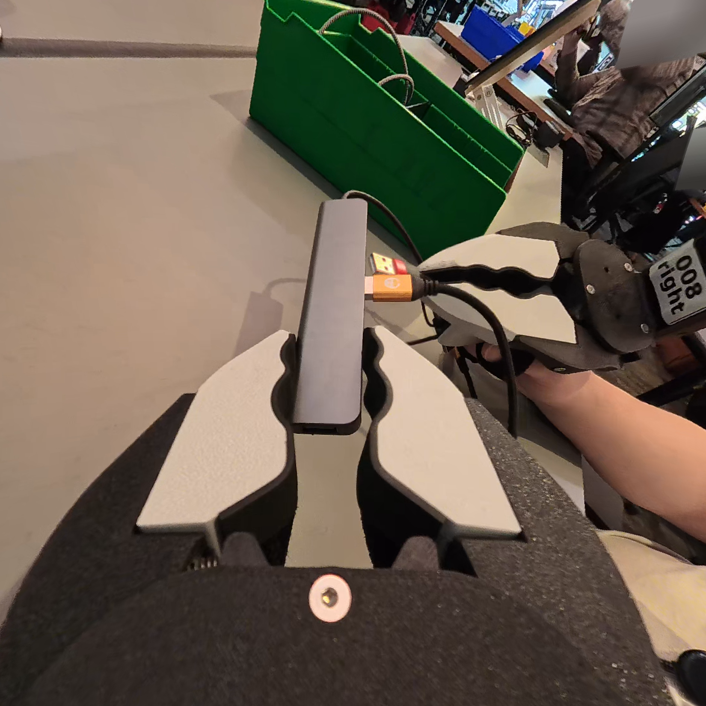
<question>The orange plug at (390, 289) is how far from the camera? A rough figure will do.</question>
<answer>about 16 centimetres</answer>
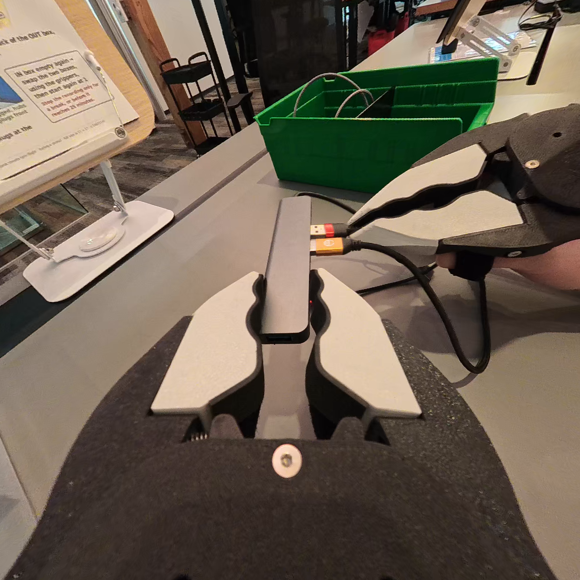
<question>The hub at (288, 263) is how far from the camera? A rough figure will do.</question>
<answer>about 15 centimetres</answer>
